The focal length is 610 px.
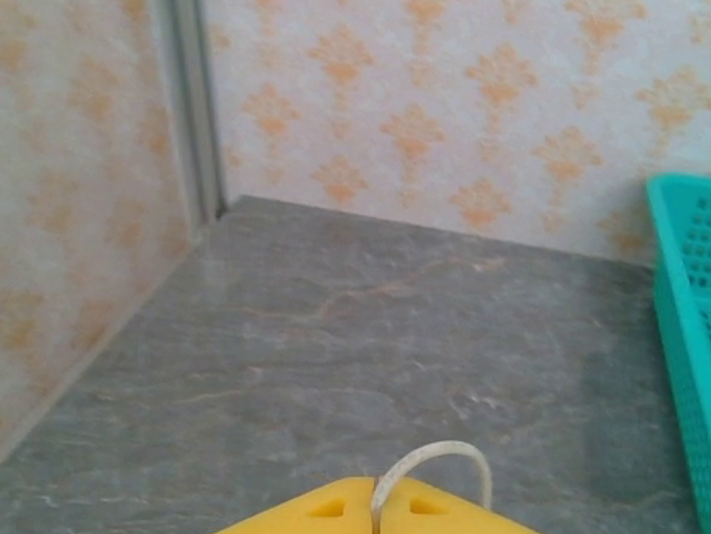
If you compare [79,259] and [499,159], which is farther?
[499,159]

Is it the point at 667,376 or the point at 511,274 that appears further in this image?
the point at 511,274

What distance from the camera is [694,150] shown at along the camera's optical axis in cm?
50.3

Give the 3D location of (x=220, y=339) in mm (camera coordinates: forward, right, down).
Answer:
(479, -106, 57)

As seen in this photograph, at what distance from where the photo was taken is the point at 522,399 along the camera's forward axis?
43.5cm

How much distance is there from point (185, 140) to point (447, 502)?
57.6cm

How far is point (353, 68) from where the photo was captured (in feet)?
1.807

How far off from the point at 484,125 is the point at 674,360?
0.257 m

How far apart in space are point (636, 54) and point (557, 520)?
358 mm

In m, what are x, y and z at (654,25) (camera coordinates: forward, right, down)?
(0.462, 0.230, -0.186)

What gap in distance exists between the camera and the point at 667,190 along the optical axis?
492 mm

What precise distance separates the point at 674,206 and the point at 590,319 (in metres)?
0.116

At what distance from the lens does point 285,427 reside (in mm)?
411

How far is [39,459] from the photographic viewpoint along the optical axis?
386 mm

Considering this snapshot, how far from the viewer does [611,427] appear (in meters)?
0.415

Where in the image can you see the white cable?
(451, 447)

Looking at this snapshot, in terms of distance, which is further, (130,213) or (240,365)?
(130,213)

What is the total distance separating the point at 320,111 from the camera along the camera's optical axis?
1.914 feet
